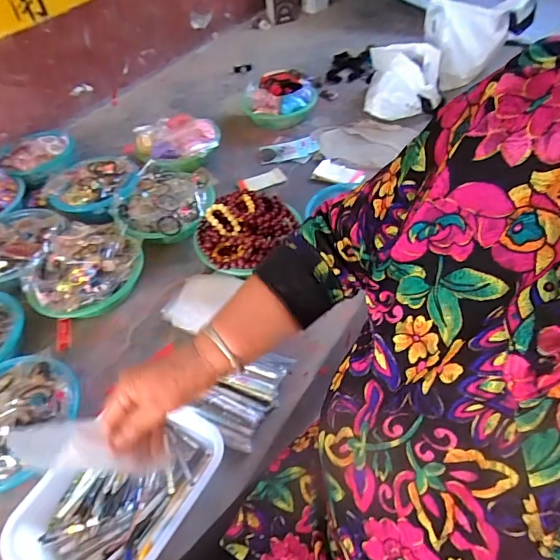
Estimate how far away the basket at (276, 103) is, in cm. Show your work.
Endpoints: (243, 99), (317, 99)
Actual size ≈ 23.4 cm
Size in the image = 317 − 243 = 74 px
Focal length ≈ 440 px
Depth = focal length × actual size ÷ size in the image = 440 × 23.4 ÷ 74 = 139.1 cm
